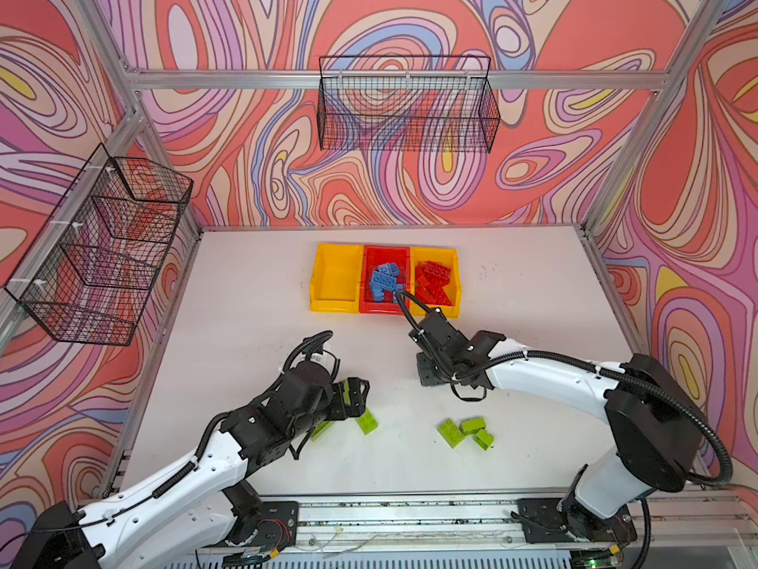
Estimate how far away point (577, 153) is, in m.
1.10
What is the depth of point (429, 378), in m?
0.79
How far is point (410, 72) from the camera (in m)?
0.93
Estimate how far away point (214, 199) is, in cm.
120.1
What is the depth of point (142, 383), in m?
0.97
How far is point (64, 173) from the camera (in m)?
0.75
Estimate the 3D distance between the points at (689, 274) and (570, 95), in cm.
48.4
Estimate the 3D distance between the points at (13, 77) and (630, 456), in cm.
102.0
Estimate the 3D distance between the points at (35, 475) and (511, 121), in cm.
120.6
